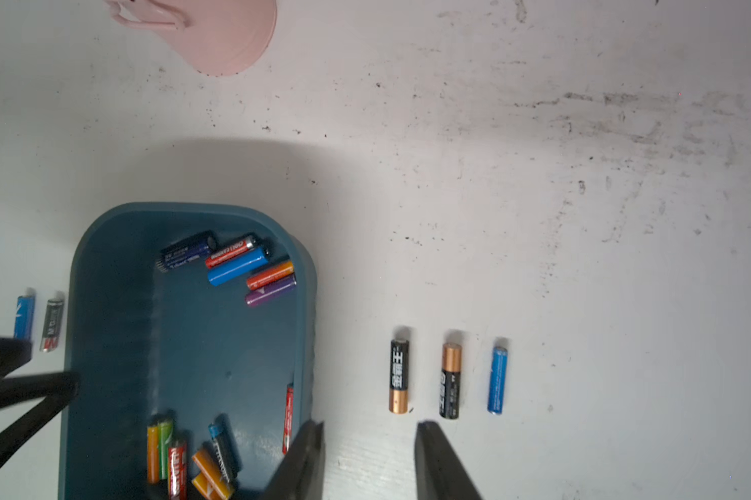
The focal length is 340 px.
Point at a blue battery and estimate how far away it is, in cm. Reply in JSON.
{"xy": [251, 260], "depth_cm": 26.3}
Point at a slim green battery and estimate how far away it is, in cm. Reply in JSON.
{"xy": [163, 424], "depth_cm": 27.7}
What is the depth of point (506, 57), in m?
0.253
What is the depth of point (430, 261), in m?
0.257
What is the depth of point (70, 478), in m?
0.232
